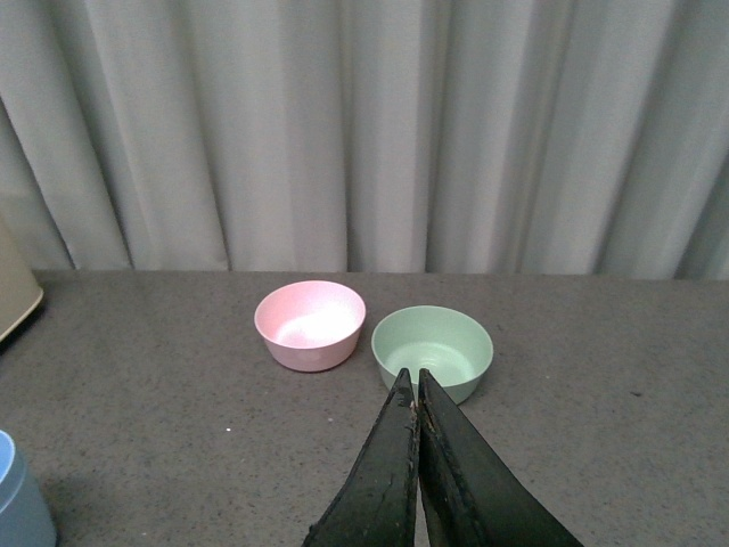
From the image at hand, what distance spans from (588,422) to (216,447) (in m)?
0.343

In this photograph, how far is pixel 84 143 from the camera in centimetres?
55.4

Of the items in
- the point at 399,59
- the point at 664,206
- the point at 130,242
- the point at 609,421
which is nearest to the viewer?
the point at 609,421

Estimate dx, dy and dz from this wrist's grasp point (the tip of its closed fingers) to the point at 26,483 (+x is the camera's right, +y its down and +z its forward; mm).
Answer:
(-231, 112, 195)

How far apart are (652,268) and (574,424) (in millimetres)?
348

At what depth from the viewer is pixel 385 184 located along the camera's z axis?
59.3 cm

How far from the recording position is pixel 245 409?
0.440 metres

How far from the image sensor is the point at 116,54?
0.481m

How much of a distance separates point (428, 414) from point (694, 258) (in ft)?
2.436

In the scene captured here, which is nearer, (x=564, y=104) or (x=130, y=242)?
(x=564, y=104)

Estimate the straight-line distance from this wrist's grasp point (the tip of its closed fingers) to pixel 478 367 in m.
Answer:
0.373

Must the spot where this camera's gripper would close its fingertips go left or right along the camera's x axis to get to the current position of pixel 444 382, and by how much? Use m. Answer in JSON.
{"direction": "right", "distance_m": 0.074}

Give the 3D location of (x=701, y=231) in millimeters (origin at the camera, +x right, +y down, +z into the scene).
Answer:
(475, -67, 635)

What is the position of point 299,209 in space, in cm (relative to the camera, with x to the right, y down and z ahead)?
(-8.7, -9.2, 59.6)

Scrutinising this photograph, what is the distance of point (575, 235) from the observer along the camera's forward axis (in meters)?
0.636

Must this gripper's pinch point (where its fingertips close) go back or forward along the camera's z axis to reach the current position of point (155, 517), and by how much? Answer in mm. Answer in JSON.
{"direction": "forward", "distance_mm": 249}

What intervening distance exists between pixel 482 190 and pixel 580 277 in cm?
19.2

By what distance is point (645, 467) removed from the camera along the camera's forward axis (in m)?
0.382

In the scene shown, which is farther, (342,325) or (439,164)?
(439,164)

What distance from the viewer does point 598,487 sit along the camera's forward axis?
0.368 meters

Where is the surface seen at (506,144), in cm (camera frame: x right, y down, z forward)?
(17.5, -16.7, 56.1)

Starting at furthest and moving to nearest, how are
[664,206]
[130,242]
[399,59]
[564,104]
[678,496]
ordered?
[130,242] → [664,206] → [564,104] → [399,59] → [678,496]

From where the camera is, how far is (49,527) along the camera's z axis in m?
0.324

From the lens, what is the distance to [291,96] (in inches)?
20.18

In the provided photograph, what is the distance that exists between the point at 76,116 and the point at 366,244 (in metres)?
0.395

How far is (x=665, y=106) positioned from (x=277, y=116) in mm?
474

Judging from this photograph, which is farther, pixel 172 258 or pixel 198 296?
pixel 172 258
